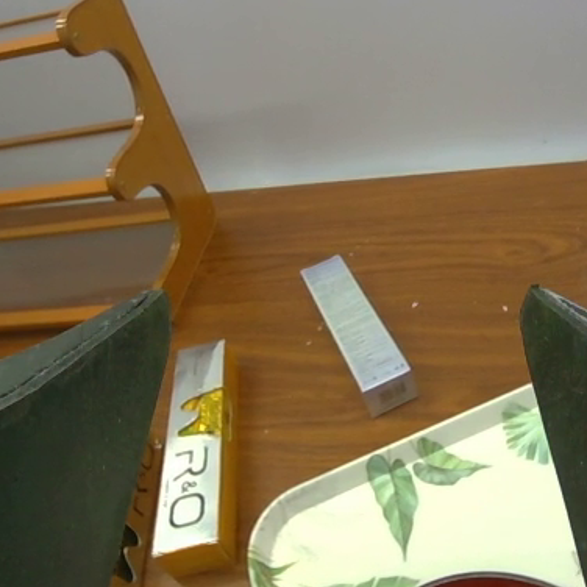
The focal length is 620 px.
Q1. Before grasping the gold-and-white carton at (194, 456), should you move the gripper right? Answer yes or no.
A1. No

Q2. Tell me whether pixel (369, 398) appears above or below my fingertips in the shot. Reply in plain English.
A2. Pixel (369, 398) appears below the fingertips in the shot.

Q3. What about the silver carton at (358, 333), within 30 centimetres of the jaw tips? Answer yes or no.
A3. No

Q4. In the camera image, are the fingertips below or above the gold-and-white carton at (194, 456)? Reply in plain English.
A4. The fingertips appear above the gold-and-white carton at (194, 456) in the camera image.

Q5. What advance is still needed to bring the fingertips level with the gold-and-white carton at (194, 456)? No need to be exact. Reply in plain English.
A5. Depth-wise, along the approach, the gold-and-white carton at (194, 456) lies in front of the fingers by 8 centimetres.

